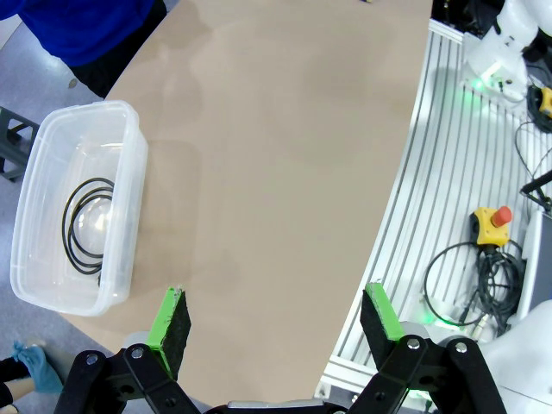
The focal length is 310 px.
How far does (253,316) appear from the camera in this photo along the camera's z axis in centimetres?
46.5

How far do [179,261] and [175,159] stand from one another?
0.179m

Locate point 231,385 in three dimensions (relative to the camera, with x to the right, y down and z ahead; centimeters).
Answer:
(-6.8, 27.1, 44.0)

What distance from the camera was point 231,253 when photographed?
0.489 metres

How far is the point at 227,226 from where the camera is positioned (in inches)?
19.65

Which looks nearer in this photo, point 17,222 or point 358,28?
point 17,222

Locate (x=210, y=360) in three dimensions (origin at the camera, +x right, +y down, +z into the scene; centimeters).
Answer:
(-10.0, 23.3, 45.0)

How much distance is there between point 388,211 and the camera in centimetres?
63.9

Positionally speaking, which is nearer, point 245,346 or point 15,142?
point 245,346

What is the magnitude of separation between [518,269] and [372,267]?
0.386m

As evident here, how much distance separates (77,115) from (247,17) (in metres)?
0.421

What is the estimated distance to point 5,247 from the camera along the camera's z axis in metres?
1.426

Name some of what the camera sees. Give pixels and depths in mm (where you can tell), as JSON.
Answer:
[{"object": "clear plastic bin", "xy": [52, 147]}, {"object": "yellow emergency-stop button", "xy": [492, 225], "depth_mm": 563}]

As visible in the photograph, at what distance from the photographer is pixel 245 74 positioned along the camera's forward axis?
0.566 meters

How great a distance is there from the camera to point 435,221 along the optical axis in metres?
0.634

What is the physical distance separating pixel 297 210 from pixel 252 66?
0.303m

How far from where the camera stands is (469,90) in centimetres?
71.0

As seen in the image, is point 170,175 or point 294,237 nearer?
point 294,237
